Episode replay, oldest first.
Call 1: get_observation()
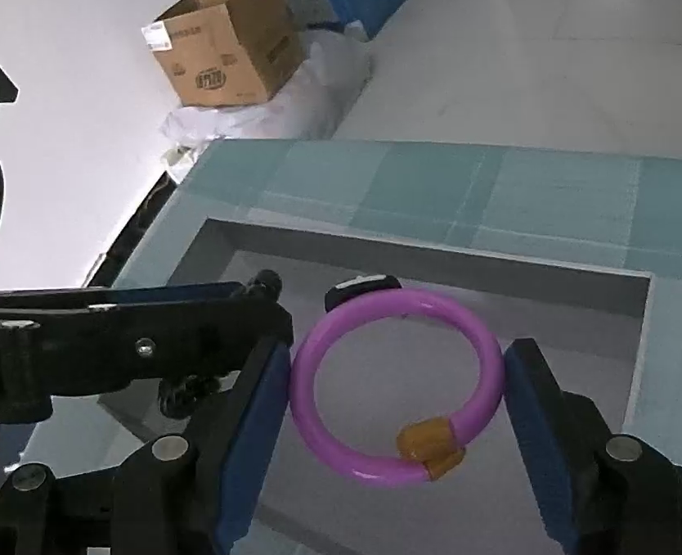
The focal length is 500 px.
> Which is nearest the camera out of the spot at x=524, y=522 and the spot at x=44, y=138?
The spot at x=524, y=522
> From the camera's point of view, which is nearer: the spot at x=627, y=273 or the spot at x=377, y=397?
The spot at x=627, y=273
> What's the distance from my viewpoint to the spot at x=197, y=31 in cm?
84.0cm
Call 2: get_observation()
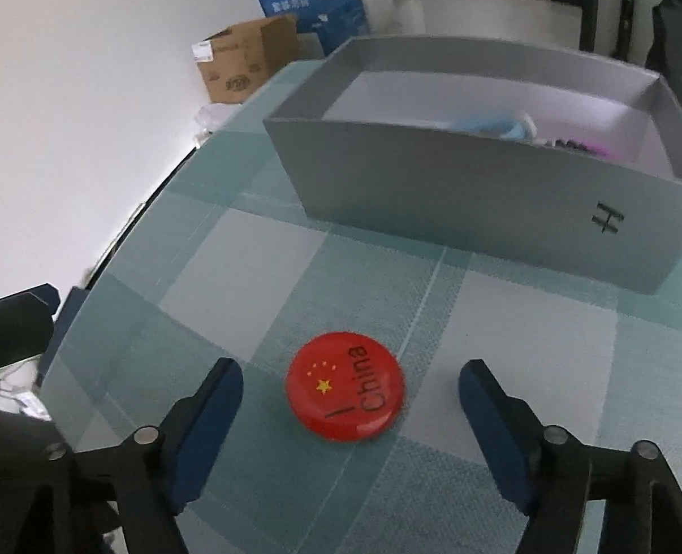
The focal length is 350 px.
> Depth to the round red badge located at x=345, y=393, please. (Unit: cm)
11.8cm
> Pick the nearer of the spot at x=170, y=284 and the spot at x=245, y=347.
The spot at x=245, y=347
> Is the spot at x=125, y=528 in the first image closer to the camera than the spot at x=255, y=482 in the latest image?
Yes
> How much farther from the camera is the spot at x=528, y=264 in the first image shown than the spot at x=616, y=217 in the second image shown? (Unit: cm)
4.7cm
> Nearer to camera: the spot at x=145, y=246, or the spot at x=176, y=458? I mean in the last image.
The spot at x=176, y=458
